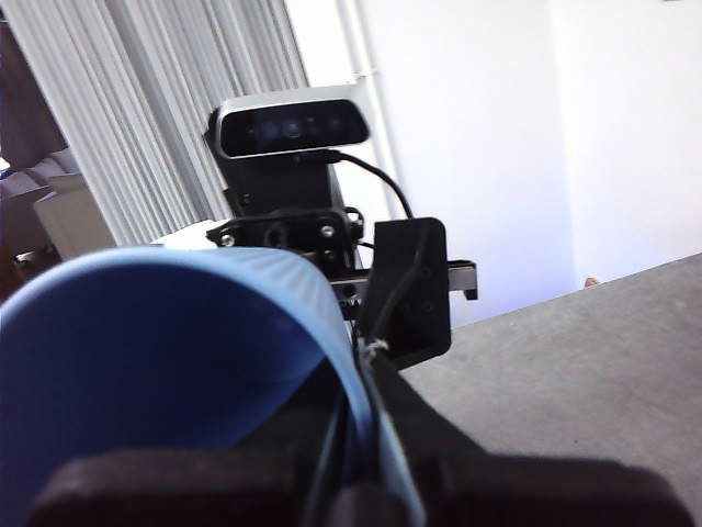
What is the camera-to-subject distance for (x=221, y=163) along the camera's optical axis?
9.19 inches

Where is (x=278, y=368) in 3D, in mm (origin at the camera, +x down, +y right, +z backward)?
(41, -32, -193)

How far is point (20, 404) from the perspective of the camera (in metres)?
0.11

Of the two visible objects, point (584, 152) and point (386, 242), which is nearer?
point (386, 242)

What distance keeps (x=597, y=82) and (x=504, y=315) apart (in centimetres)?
66.7

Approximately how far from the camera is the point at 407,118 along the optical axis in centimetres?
138.3

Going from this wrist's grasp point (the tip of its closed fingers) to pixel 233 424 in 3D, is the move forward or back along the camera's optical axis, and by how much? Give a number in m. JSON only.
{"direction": "forward", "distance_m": 0.036}

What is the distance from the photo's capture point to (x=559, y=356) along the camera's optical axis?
2.710 feet

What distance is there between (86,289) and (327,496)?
7.3 centimetres

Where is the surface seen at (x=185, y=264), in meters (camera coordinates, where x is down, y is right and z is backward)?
(0.000, -0.031, -0.089)

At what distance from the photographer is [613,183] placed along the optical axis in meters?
1.28

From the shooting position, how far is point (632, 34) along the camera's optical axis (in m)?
1.06

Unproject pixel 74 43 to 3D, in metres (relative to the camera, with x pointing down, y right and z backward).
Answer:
(-0.556, -0.725, -1.259)

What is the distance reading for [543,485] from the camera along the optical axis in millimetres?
55

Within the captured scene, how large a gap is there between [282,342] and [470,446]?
0.12 meters

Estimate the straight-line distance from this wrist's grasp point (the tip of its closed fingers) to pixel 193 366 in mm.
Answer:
66

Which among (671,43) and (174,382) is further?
(671,43)

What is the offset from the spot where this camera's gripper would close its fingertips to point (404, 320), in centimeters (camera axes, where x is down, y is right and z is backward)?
(0.0, 2.0, -8.8)

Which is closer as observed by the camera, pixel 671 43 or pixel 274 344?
pixel 274 344

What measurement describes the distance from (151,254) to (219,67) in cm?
137.0

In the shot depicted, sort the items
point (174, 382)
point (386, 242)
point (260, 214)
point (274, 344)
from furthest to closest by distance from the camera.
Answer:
point (260, 214)
point (386, 242)
point (274, 344)
point (174, 382)

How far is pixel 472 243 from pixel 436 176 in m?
0.25

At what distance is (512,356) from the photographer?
2.810 ft

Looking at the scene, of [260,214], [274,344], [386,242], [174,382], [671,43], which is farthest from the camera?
[671,43]

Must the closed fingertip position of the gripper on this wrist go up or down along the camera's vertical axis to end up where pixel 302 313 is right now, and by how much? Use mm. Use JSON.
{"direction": "up", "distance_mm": 17}

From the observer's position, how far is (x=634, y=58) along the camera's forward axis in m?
1.07

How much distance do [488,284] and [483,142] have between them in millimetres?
463
